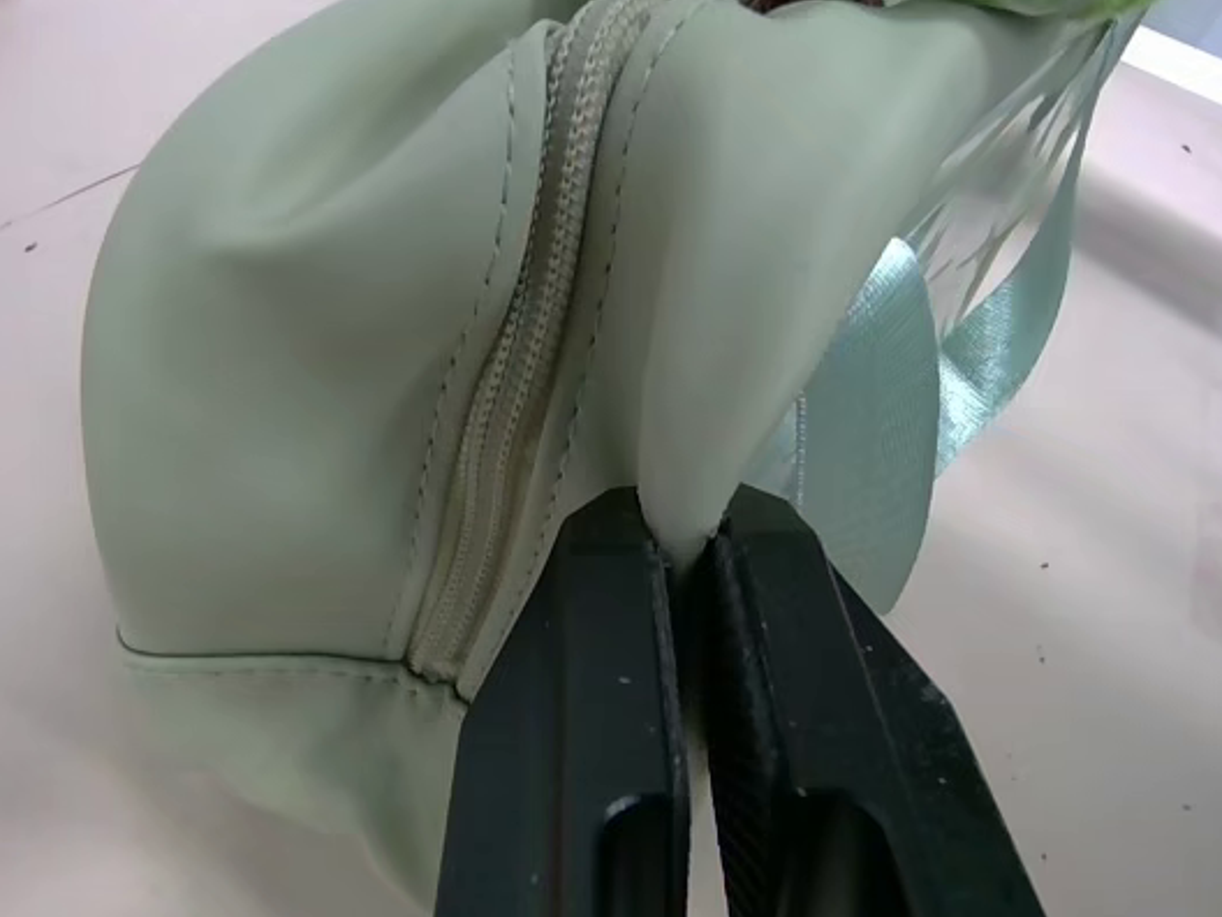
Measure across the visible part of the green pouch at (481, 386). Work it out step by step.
Real span ≈ 13.3 cm
Endpoints: (121, 619), (1046, 21)
Span in pixels = sqrt((1046 - 121)^2 + (619 - 21)^2) = 1101 px
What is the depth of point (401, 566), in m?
0.110
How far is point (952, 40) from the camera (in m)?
0.099
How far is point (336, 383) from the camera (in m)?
0.100
